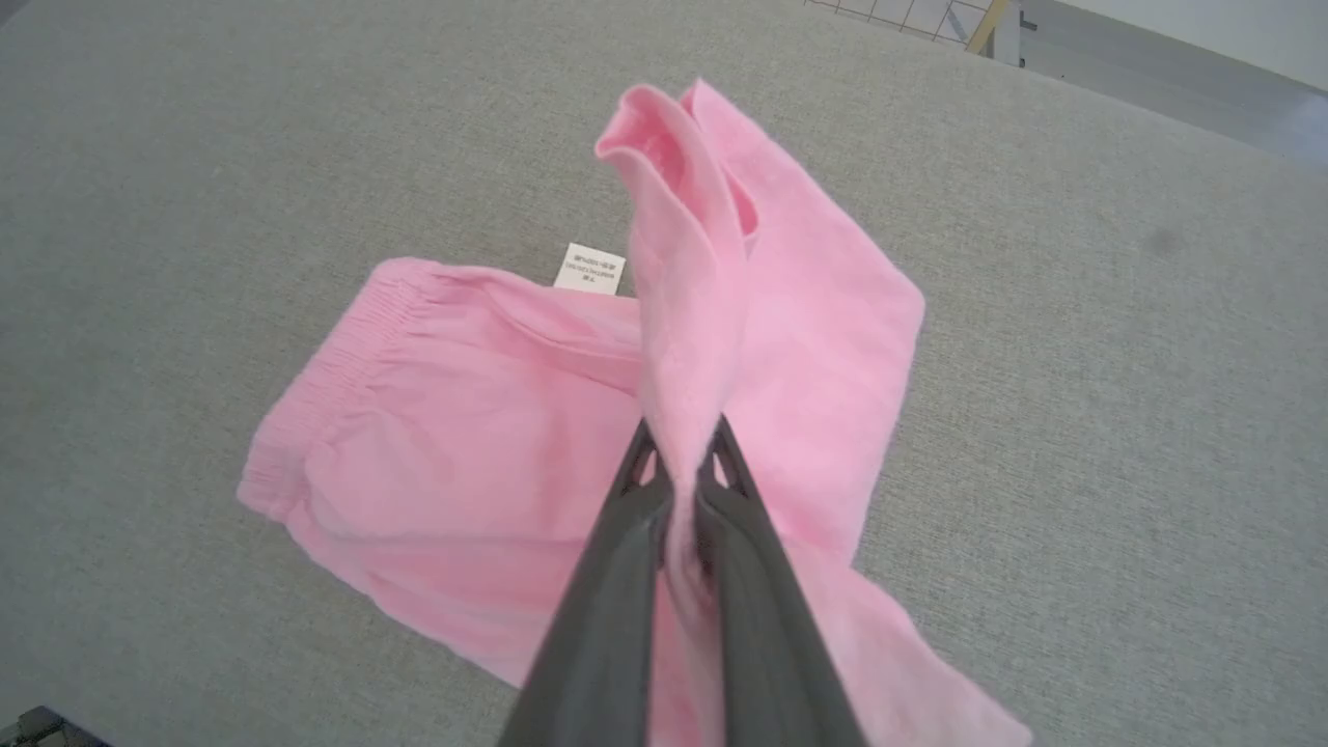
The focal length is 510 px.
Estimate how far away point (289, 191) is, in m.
0.245
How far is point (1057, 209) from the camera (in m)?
0.254
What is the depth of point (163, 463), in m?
0.203
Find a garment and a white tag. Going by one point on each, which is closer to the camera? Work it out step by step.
Garment: pixel (467, 436), depth ~ 18.0 cm
White tag: pixel (590, 269), depth ~ 22.8 cm
Comparison: 18.0 < 22.8
Closer to the camera: garment
